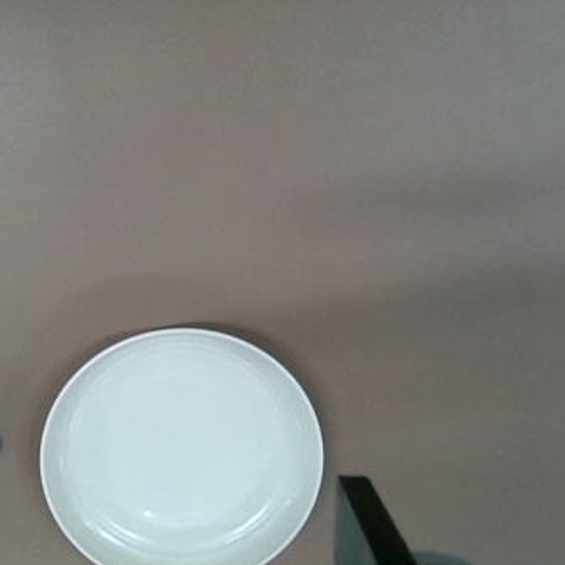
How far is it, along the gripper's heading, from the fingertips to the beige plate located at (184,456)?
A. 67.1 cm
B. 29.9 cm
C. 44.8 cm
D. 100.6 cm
B.

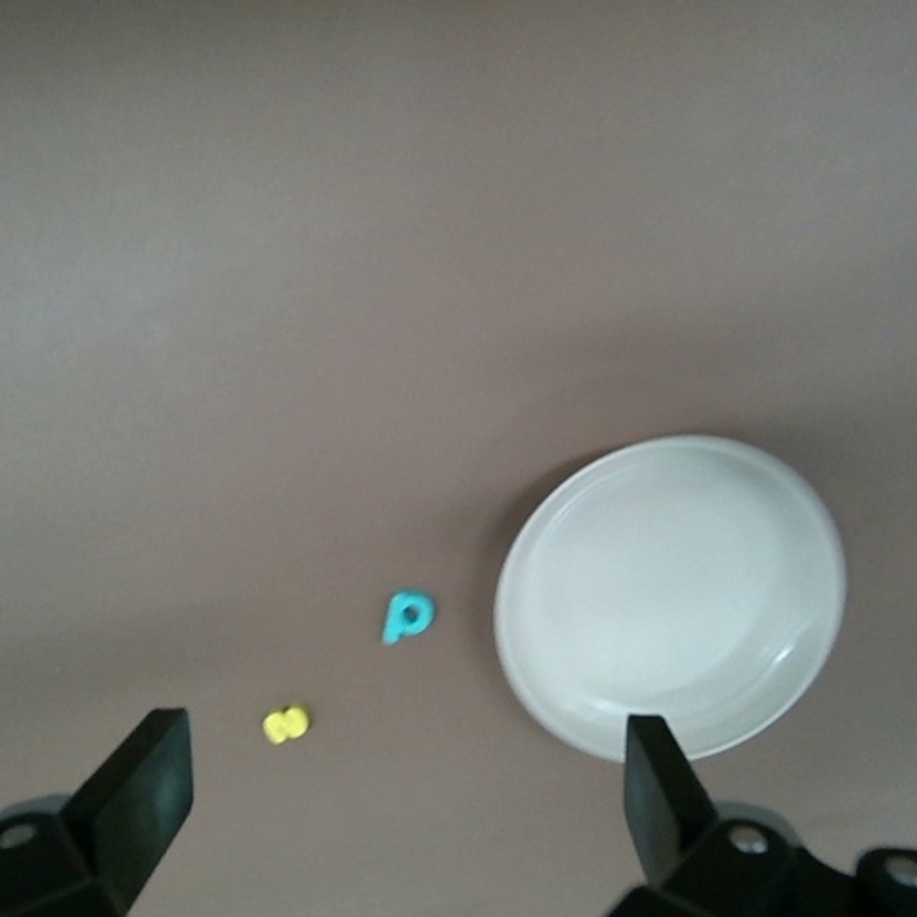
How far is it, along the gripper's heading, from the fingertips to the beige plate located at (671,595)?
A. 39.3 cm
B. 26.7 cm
B.

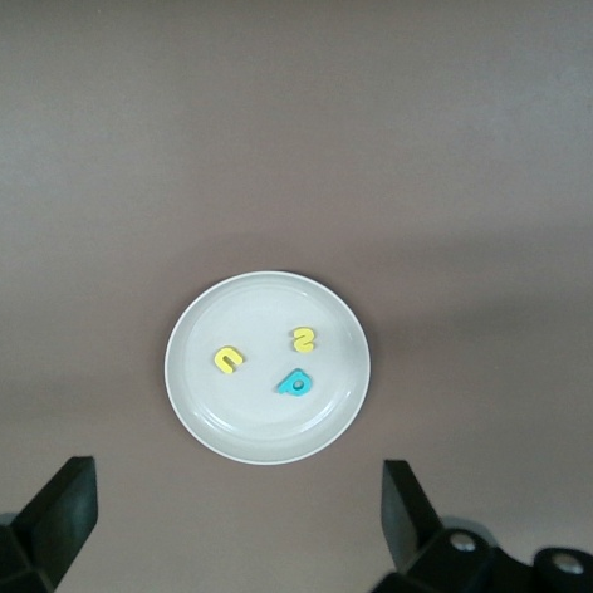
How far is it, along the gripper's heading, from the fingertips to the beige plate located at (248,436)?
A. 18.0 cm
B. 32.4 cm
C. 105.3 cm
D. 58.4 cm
B.

